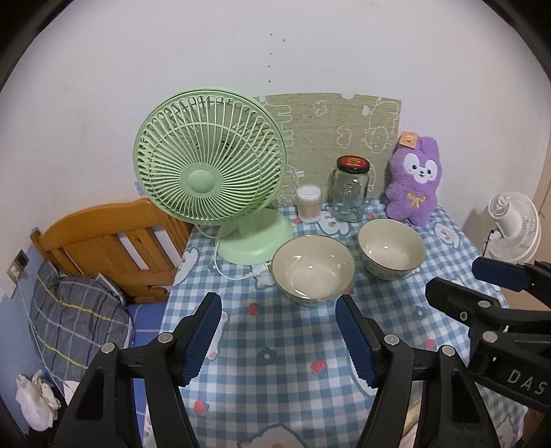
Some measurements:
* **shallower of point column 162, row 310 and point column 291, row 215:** point column 291, row 215
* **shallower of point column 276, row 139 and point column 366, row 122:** point column 276, row 139
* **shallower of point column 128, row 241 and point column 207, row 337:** point column 207, row 337
